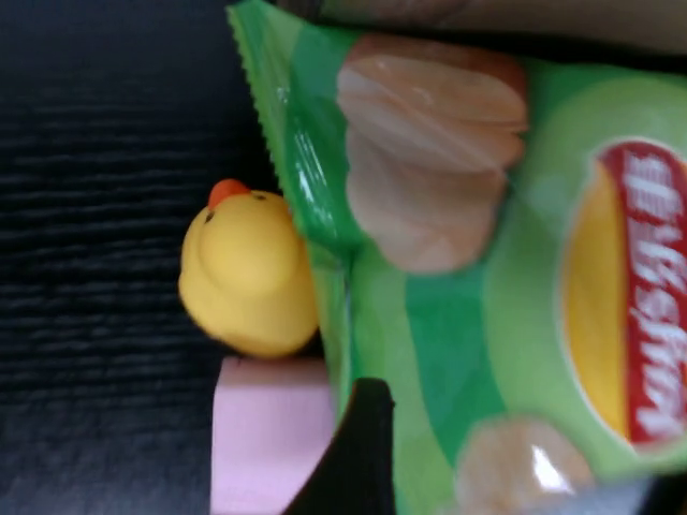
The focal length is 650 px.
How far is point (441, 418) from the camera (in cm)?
15.0
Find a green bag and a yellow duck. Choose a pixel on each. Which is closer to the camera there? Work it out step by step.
Green bag: at (483, 269), depth ~ 14.9 cm
Yellow duck: at (248, 269), depth ~ 17.1 cm
Comparison: 14.9 < 17.1
Closer to the camera: green bag
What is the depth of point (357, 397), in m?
0.103
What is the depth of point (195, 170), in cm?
20.9
